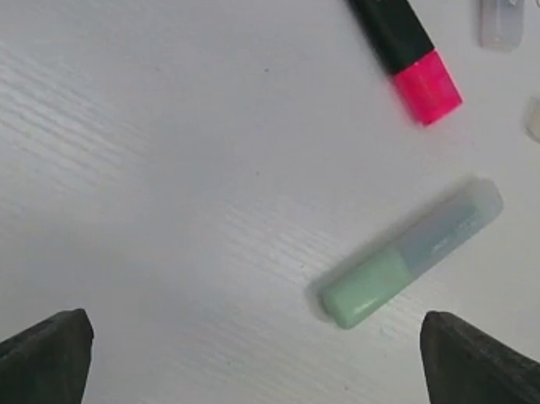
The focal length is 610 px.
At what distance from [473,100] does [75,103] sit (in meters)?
0.209

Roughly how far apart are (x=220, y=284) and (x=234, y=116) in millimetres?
81

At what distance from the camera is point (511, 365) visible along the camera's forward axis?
0.102 m

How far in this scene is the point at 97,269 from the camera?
27.7 cm

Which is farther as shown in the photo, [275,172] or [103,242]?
[275,172]

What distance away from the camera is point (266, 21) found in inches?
11.88

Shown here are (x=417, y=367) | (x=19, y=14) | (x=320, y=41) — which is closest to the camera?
(x=19, y=14)

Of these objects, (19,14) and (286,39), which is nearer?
(19,14)

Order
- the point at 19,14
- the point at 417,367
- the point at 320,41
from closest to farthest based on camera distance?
the point at 19,14, the point at 320,41, the point at 417,367

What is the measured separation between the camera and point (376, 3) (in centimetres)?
30.7

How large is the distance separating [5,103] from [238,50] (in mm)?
107

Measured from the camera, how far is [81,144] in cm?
27.4

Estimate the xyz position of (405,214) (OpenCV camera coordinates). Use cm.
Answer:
(7.3, 0.7, 32.8)

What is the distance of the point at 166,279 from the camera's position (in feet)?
0.940

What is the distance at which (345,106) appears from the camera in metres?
0.316

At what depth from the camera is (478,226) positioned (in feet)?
1.125

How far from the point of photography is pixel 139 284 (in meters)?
0.283

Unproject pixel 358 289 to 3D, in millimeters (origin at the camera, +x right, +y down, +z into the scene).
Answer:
(46, 46, 315)

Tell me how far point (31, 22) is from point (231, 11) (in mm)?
89

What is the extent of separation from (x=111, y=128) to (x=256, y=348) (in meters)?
0.126

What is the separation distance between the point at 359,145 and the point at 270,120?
0.050 metres

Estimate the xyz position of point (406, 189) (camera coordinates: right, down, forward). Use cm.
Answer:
(7.3, -0.6, 32.8)

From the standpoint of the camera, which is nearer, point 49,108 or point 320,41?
point 49,108
